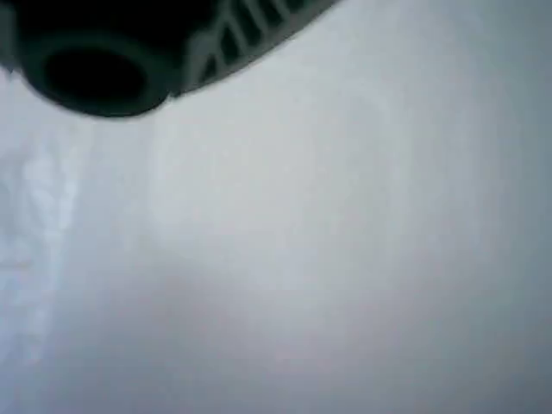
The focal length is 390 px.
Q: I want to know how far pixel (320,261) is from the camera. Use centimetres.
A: 20
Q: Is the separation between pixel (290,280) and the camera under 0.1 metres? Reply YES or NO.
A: NO
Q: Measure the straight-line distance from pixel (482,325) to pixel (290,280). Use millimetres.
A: 109
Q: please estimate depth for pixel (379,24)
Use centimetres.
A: 16
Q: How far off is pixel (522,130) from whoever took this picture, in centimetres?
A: 17
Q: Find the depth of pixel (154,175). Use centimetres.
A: 19
